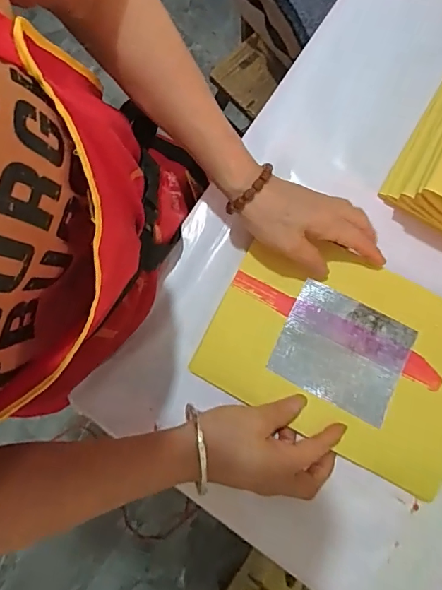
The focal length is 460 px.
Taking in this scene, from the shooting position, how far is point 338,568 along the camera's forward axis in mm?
429

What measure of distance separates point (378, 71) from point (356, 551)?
1.487 feet

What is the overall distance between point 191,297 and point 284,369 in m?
0.105

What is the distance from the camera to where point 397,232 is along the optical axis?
43.7cm

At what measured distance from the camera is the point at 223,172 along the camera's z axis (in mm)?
343

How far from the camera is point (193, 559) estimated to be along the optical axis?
1321mm

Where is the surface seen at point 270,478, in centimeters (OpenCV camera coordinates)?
(3.6, 12.9, 38.0)

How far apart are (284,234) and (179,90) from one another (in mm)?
134

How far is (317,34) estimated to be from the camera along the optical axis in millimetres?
456

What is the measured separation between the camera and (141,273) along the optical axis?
38.9 cm

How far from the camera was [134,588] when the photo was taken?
1325mm

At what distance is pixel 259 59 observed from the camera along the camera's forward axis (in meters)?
0.826

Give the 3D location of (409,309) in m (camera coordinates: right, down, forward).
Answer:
(0.166, 0.004, 0.419)

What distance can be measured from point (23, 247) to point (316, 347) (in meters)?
0.299

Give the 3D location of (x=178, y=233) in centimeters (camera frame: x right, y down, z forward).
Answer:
(-4.2, -6.6, 43.6)

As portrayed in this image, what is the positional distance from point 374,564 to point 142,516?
40.55 inches

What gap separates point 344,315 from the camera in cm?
42.0
